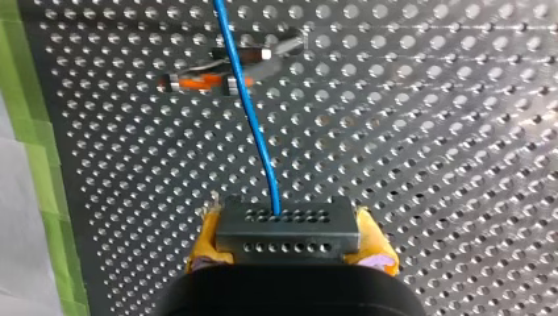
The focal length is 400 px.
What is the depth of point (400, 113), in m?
0.300
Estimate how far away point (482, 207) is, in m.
0.311
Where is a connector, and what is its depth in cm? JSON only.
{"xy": [286, 228], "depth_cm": 11.4}
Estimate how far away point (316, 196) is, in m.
0.347
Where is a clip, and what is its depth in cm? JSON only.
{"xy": [217, 74], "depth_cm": 15.9}
